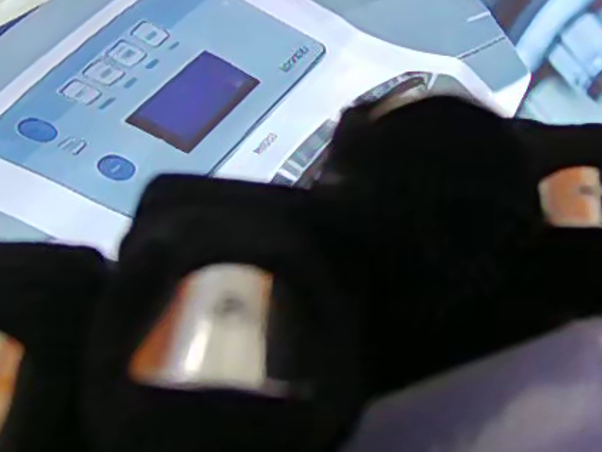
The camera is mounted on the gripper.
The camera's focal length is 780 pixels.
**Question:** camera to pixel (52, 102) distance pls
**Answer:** Roughly 27.0in.

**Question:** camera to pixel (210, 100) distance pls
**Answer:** Roughly 30.4in.

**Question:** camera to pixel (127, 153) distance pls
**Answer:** Roughly 27.8in.

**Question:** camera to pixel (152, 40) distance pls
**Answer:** Roughly 30.0in.

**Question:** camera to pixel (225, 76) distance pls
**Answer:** Roughly 31.2in.

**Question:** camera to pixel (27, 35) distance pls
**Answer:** Roughly 27.3in.

